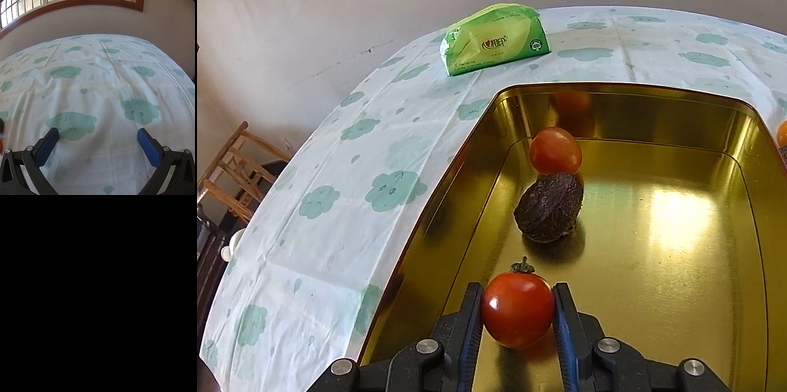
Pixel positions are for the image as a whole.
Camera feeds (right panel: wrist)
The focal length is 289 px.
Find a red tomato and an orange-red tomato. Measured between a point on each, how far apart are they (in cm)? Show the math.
Red tomato: pixel (518, 309), depth ≈ 10.5 cm
Orange-red tomato: pixel (555, 150), depth ≈ 17.2 cm
Offset across the image ≈ 7.9 cm
Depth offset = 17.2 - 10.5 = 6.7 cm
Distance = √(offset across the image² + depth offset²) = √(7.9² + 6.7²) = 10.4 cm
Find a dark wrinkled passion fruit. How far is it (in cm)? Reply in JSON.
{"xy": [549, 207], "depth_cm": 14.4}
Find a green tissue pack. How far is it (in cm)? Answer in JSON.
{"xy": [494, 39], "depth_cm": 30.7}
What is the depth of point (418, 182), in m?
0.221
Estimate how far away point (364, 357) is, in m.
0.092
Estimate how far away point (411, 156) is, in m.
0.246
